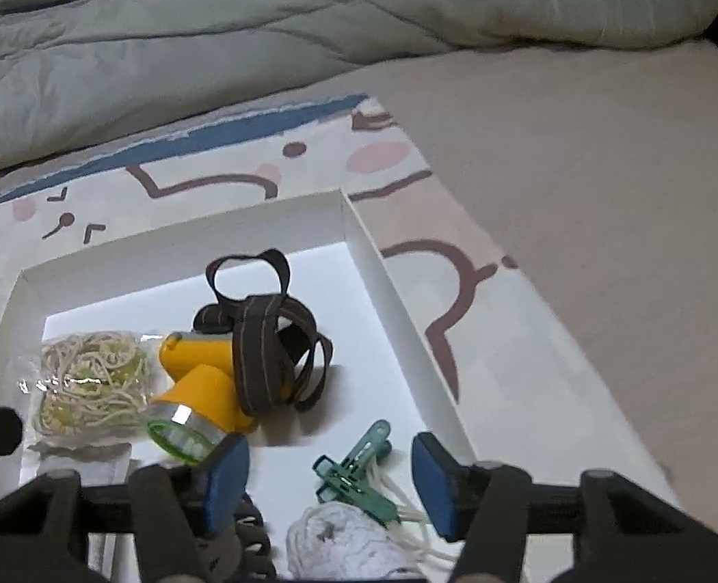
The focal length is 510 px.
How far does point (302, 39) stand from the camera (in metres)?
0.665

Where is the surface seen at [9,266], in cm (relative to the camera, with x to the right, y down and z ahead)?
(-34.1, -2.9, 41.7)

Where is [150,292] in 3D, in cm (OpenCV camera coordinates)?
(-16.6, -0.1, 38.4)

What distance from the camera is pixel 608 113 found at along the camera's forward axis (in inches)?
23.06

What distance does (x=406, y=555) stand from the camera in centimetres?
20.0

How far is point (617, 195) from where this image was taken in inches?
18.03

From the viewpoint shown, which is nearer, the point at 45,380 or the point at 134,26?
the point at 45,380

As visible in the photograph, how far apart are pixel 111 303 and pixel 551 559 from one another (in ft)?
1.179

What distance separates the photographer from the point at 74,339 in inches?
12.29

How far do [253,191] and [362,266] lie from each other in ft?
0.544

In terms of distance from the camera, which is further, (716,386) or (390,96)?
(390,96)

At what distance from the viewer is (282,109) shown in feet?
1.976

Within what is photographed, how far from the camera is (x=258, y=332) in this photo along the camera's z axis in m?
0.257

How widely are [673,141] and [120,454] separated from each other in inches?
26.16

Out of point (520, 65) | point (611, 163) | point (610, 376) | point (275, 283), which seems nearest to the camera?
point (610, 376)

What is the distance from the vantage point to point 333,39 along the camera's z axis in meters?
0.675

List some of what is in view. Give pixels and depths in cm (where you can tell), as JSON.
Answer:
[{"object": "green clothes peg", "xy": [358, 479], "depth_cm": 24.0}, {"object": "yellow headlamp", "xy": [201, 383], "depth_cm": 25.8}, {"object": "white shallow box", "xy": [387, 291], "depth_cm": 32.1}, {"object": "white cord ball", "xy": [344, 547]}]

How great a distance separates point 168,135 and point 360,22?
32.2 centimetres
